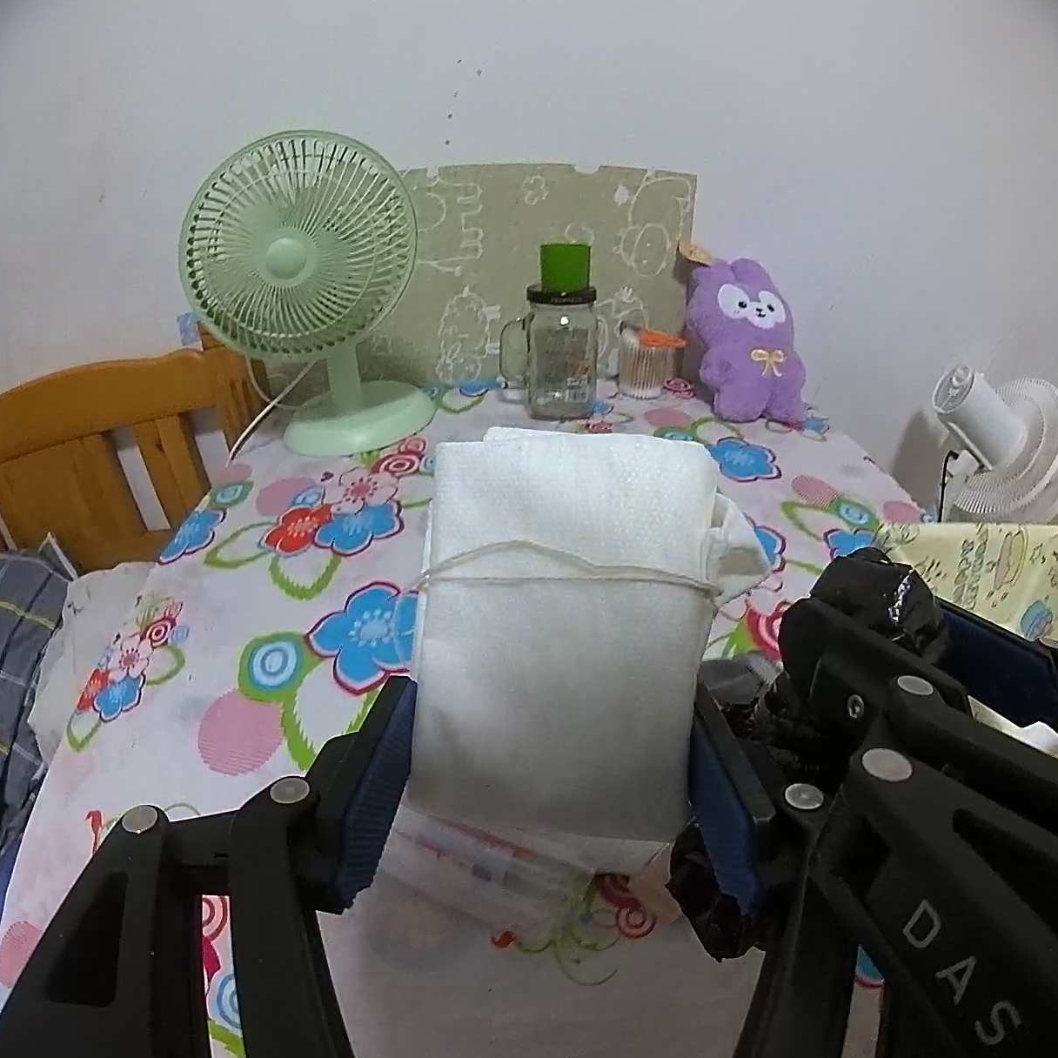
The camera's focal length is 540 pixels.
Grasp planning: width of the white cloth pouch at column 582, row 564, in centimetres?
about 6.3 centimetres
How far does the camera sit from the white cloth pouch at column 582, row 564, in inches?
about 4.2 inches
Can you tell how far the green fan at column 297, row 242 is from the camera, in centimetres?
about 34.5 centimetres
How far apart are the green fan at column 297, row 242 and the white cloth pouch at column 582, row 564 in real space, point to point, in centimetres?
about 40.0 centimetres
